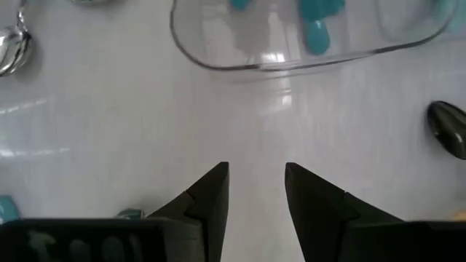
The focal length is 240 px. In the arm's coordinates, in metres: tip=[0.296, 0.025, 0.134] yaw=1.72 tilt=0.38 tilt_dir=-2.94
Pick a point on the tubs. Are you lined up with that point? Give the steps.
Tubs: at (251, 38)
Spot straight below the gripper: (248, 151)
Error right in the picture ≈ 0.003 m
Error up in the picture ≈ 0.119 m
Picture right, in the arm's axes = (cos(yaw), sin(yaw)) = (cos(1.72), sin(1.72)) = (-0.149, 0.989)
Picture up, in the arm's axes = (-sin(yaw), cos(yaw)) = (-0.989, -0.149)
Move = error right × picture right + error up × picture up = 0.003 × (-0.149, 0.989) + 0.119 × (-0.989, -0.149) = (-0.118, -0.015) m
New position = tip + move = (0.296, 0.025) + (-0.118, -0.015) = (0.178, 0.010) m
Distance to move = √((-0.118)² + (-0.015)²) = 0.119 m
Lined up (within 0.02 m)? 0.119 ≥ 0.02, so no
